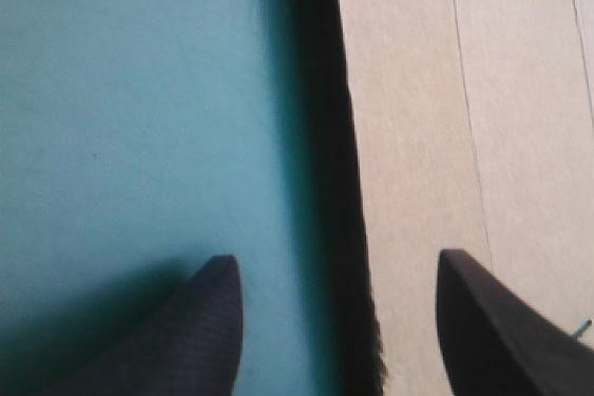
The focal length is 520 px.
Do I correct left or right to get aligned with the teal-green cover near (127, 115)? Left.
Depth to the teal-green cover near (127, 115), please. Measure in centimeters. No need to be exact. ~12 centimetres.
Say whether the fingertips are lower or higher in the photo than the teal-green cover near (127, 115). Lower.
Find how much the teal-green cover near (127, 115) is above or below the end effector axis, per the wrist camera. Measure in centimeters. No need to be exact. Up 4 centimetres.
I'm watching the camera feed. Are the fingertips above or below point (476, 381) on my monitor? Above.
